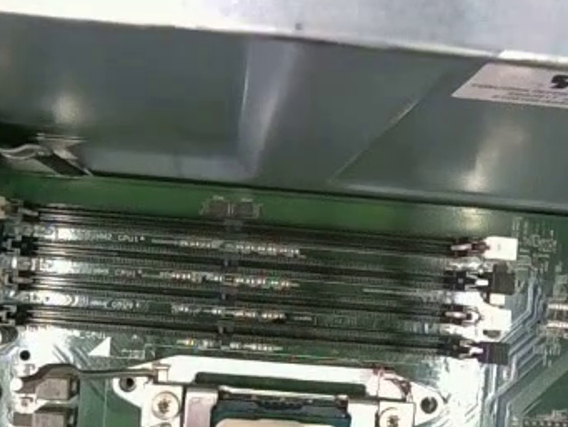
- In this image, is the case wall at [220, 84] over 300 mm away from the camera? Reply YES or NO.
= NO.
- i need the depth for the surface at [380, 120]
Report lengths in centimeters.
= 12.7
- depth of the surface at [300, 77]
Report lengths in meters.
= 0.105
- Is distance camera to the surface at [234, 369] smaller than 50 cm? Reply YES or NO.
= YES.
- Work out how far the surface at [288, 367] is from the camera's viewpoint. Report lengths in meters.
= 0.201
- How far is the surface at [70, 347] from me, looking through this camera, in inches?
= 7.7
